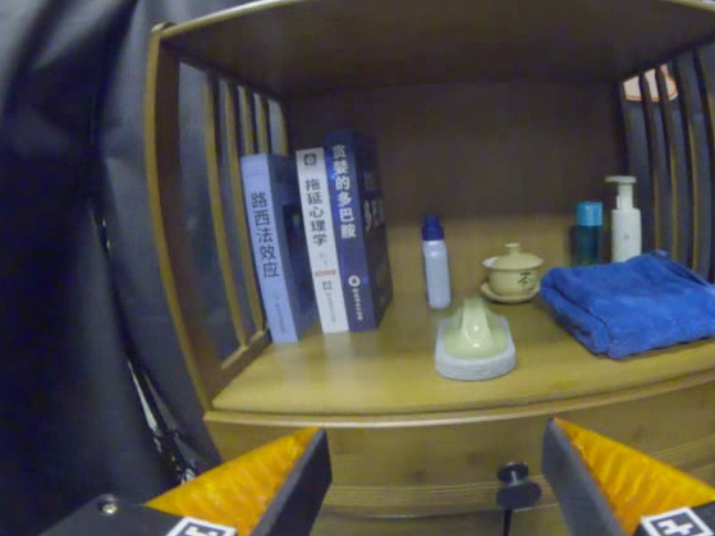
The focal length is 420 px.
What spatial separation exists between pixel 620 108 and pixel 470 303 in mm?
473

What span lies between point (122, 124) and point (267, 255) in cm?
39.6

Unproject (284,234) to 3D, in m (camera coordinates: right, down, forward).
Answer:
(-0.085, -0.044, 0.479)

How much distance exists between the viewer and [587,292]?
371 millimetres

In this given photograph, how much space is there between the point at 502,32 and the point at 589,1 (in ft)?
0.375

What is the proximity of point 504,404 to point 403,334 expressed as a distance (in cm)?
18.3

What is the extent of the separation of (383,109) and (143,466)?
81.7 centimetres

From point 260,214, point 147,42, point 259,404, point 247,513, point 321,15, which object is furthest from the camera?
point 147,42

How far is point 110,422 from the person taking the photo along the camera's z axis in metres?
0.585

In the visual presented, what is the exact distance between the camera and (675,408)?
26.8 centimetres

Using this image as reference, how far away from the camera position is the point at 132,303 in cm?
63.4

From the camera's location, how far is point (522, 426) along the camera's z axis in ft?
0.955

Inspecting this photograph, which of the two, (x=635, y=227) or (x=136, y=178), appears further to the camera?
(x=136, y=178)

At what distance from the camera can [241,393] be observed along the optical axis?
0.367 meters

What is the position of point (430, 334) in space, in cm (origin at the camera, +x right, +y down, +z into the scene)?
(8.0, 8.6, 45.9)

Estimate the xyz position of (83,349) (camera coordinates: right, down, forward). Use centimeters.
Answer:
(-45.6, 14.5, 56.4)

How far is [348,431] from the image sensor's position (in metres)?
0.314

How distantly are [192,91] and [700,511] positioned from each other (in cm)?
74.5

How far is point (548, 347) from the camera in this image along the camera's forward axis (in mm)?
380

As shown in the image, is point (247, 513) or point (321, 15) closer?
point (247, 513)

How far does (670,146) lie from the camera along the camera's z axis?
0.408 metres

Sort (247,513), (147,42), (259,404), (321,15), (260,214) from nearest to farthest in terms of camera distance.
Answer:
(247,513) → (321,15) → (259,404) → (260,214) → (147,42)

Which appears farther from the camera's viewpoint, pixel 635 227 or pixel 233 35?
pixel 635 227
